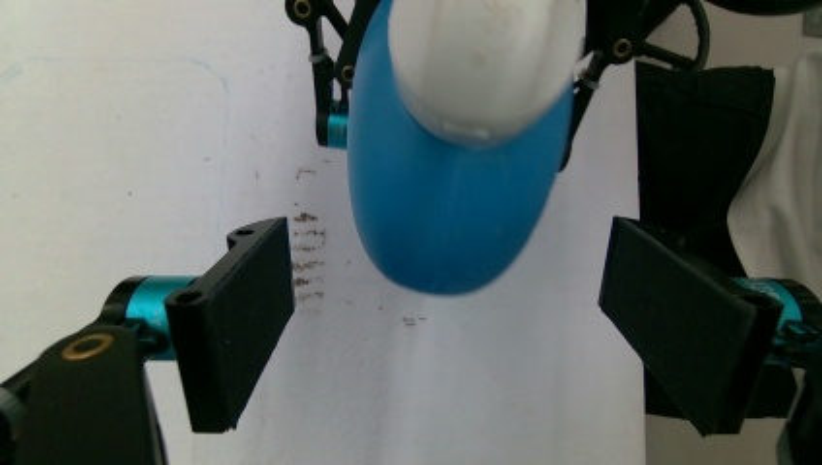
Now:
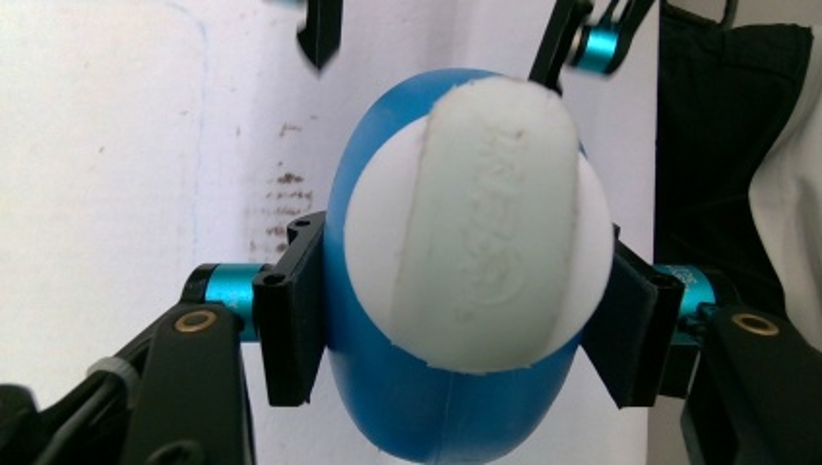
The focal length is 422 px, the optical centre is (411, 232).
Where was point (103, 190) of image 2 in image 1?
[131, 232]
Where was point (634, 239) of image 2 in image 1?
hidden
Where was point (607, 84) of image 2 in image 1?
[592, 127]
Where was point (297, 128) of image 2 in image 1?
[312, 172]
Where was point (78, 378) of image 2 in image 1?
hidden
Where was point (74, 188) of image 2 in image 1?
[103, 230]
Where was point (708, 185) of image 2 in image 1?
[690, 213]
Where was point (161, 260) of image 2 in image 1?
hidden
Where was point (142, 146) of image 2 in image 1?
[168, 190]
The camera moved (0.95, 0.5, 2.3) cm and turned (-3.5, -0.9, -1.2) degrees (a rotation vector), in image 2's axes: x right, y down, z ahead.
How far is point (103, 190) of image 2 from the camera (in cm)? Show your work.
In image 1: (131, 232)
Lens distortion: small
Corrected for the turn = (131, 232) rotated by (3.5, 0.9, 1.2) degrees = (140, 201)
Parallax in x = 140 − 103 = 37 px
Pixels from centre = 140 − 411 = -271 px
Depth = (focal length × move right − pixels from centre × move ahead) ÷ parallax = (422 × 0.95 − (-271) × 2.3) ÷ 37 = (400.9 − (-623.3)) ÷ 37 = 1024.2 ÷ 37 = 27.7 cm
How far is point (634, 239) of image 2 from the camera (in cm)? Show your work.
In image 1: hidden, so can't triangulate
Depth by eye ≈ 27.0 cm
